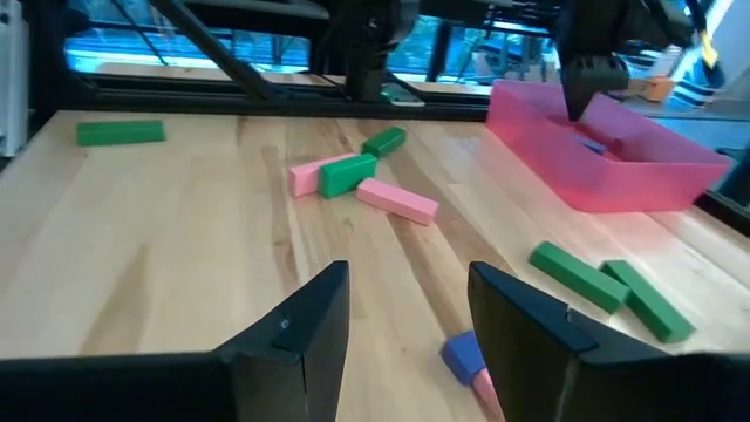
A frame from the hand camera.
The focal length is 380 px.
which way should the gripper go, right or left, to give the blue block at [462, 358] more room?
left
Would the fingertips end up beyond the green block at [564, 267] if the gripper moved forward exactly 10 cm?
no
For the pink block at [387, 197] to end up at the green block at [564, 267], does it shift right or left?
right
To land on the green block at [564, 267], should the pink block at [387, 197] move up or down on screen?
down
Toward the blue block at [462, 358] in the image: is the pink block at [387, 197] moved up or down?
down
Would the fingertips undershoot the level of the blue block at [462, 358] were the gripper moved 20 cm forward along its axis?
no
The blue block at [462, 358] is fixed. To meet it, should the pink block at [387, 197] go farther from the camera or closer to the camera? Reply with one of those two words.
closer
